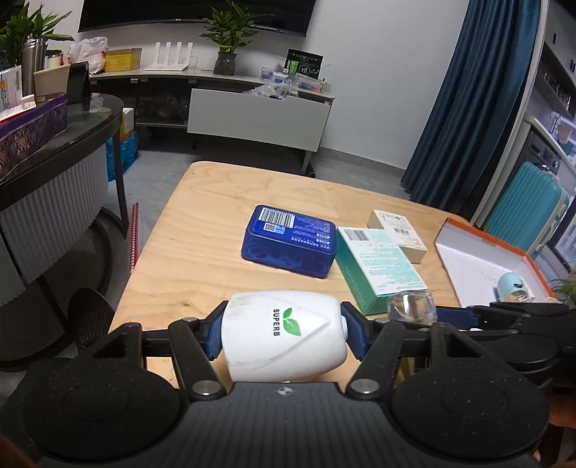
Cropping away the half of the image with the orange-rimmed white box lid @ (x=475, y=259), which half would be kept, right or left?
left

In standard image coordinates, is the x value of the orange-rimmed white box lid less than half the image width?
no

